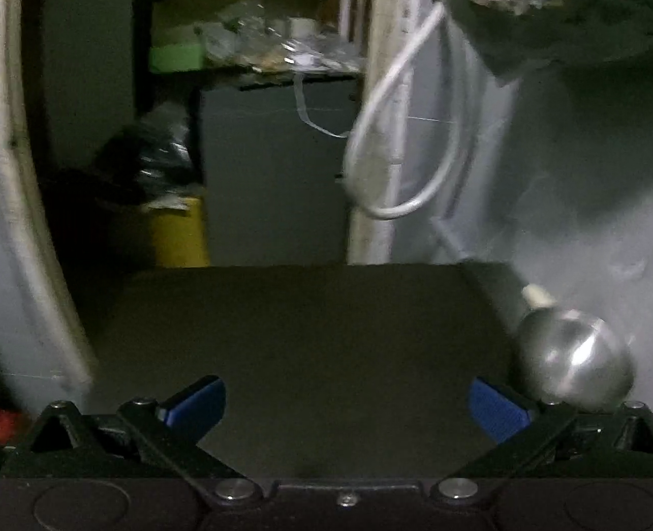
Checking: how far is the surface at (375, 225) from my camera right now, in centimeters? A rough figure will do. 72 cm
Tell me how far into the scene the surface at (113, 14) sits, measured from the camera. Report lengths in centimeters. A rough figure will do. 124 cm
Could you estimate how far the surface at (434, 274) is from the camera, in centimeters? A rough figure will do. 44 cm
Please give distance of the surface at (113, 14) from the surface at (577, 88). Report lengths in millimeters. 1814 mm
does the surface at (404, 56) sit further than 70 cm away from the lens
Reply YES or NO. NO
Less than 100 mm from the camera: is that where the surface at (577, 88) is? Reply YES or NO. NO
